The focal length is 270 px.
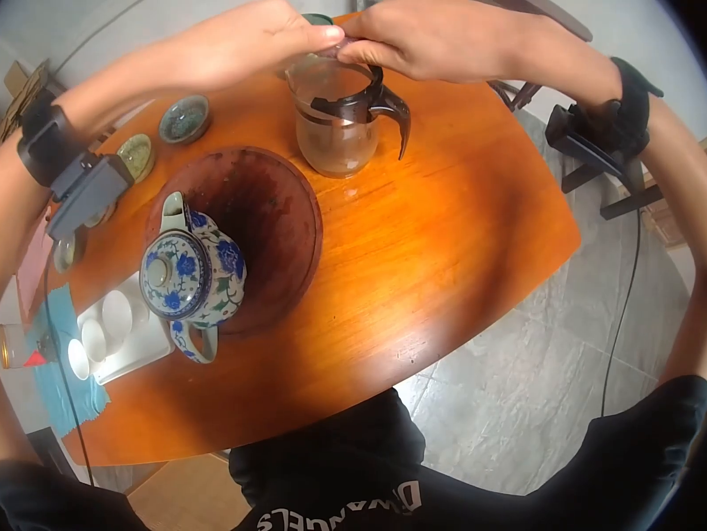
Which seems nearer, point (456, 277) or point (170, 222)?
point (170, 222)

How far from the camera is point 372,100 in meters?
0.19

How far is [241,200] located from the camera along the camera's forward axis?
12.20 inches

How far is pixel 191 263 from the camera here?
0.664 ft

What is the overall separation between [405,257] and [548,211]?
25.5cm

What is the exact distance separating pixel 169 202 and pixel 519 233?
1.413 ft

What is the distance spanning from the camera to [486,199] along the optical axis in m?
0.33

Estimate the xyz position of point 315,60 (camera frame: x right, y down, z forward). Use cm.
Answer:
(-3.3, -20.4, 21.3)

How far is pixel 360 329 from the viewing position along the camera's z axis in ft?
1.02

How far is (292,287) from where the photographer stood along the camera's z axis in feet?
0.96

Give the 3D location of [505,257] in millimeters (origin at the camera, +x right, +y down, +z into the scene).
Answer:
(207, -9, 327)

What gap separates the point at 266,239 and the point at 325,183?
0.10 metres

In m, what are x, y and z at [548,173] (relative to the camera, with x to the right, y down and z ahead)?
(0.327, -0.146, 0.343)

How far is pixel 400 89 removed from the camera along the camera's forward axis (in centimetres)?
35.9

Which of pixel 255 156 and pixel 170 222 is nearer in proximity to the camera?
pixel 170 222

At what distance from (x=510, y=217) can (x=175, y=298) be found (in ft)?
1.35

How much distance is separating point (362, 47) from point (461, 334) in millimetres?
315

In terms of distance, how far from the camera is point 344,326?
310 mm

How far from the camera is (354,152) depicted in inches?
11.03

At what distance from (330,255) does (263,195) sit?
0.364ft
